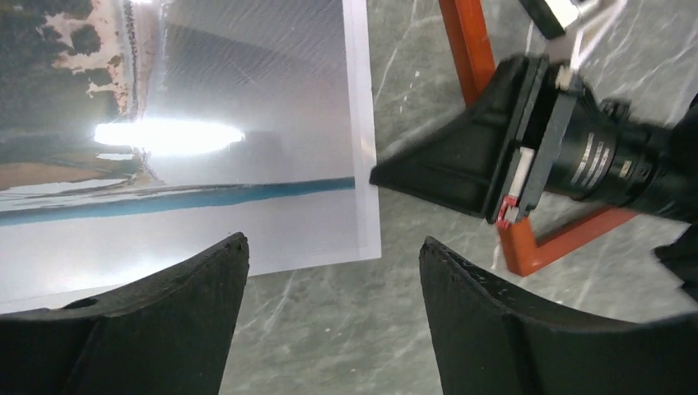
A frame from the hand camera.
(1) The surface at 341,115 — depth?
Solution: 25.5 cm
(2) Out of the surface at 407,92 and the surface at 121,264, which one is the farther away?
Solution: the surface at 407,92
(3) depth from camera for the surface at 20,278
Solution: 21.0 cm
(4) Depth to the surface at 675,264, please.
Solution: 21.2 cm
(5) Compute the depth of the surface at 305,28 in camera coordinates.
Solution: 23.9 cm
